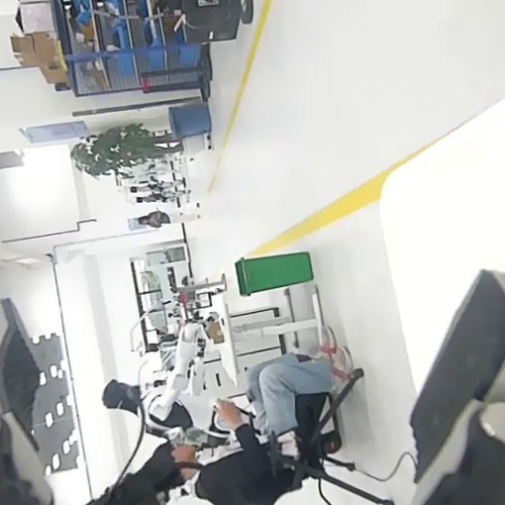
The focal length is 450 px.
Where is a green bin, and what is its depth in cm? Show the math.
Location: (282, 269)
Edges: (236, 278), (311, 267)
Span in pixels = √((311 − 236)² + (278 − 267)²) = 76 px
Real span ≈ 48.8 cm
Depth = focal length × real span / span in pixels = 450 × 48.8 / 76 = 288.9 cm
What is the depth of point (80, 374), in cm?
702.2
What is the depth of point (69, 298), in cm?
710.4
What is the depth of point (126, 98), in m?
4.92
